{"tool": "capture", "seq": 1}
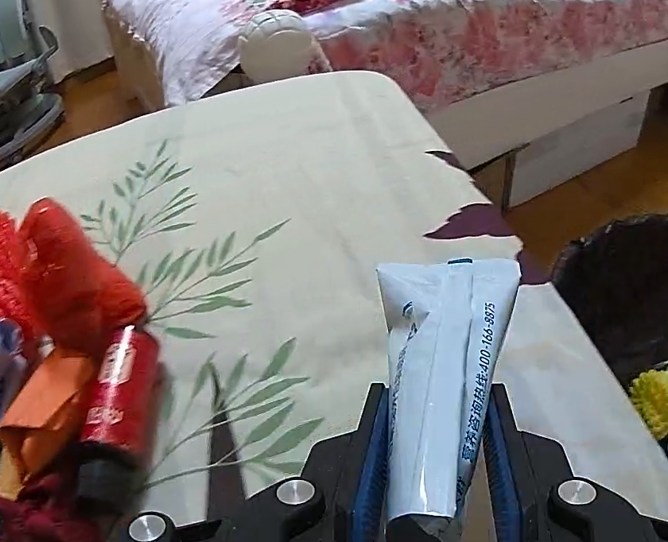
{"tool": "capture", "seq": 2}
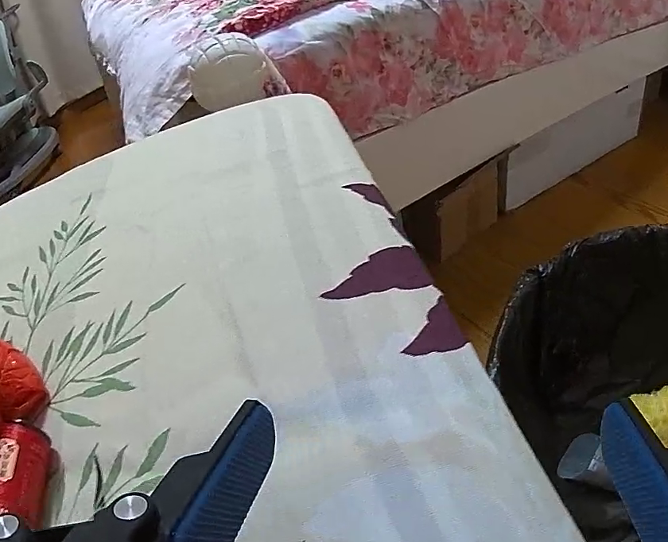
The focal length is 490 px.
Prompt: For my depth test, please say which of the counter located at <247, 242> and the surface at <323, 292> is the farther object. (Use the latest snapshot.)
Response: counter located at <247, 242>

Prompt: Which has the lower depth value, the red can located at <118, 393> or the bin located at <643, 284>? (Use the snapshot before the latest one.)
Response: red can

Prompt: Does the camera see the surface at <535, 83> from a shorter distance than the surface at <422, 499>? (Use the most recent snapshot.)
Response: no

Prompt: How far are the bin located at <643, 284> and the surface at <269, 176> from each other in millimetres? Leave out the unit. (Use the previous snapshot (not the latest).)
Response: 307

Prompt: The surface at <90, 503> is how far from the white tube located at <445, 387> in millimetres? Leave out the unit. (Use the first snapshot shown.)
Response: 130

